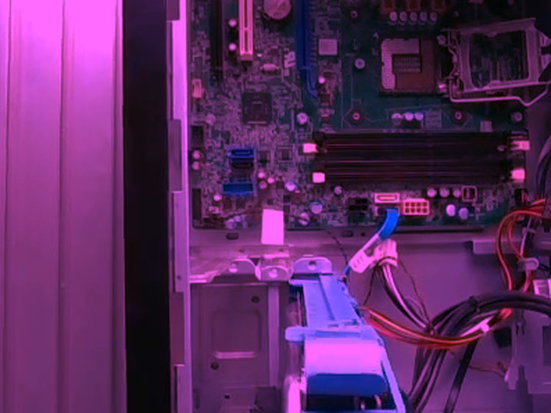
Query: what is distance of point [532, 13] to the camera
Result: Around 39.1 centimeters.
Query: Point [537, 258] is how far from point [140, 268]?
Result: Around 27.3 centimeters.
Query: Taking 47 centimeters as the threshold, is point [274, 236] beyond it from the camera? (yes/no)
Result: No.
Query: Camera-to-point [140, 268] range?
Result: Around 23.7 centimeters.
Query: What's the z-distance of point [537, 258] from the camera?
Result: Around 37.0 centimeters.
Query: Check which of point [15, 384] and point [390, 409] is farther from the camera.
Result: Point [15, 384].
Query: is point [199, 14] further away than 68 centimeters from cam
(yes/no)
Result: No.
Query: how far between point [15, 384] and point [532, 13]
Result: Around 46.7 centimeters.
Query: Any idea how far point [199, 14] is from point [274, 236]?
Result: Around 17.5 centimeters.
